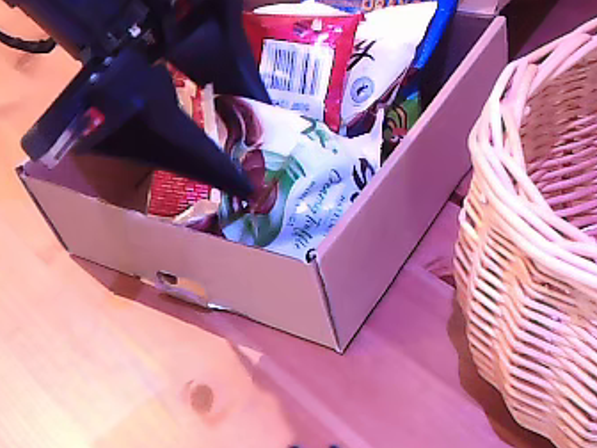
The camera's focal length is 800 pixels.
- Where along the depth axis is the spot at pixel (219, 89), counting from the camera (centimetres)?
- 42.0 cm
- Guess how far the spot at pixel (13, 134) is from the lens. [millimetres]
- 611 mm
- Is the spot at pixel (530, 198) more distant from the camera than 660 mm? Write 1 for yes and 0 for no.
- 0
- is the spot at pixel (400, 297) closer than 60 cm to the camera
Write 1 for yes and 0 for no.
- 1
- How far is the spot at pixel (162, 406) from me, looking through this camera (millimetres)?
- 394 mm
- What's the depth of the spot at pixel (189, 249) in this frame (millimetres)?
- 402 mm
